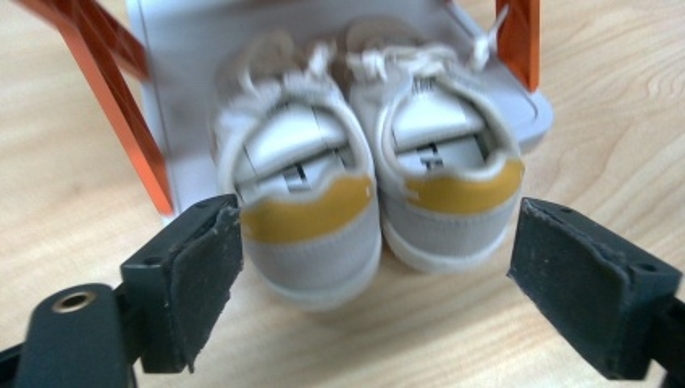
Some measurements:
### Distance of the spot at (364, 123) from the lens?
15.2 cm.

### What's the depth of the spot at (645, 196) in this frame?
20.4 cm.

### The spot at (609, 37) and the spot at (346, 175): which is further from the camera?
The spot at (609, 37).

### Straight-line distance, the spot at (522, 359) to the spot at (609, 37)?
25.8 cm.

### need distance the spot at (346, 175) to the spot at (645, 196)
19.6 cm.

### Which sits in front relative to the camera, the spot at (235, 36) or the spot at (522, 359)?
The spot at (522, 359).

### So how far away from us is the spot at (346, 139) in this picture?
14.7 cm.

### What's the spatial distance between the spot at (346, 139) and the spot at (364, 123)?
1.2 cm.

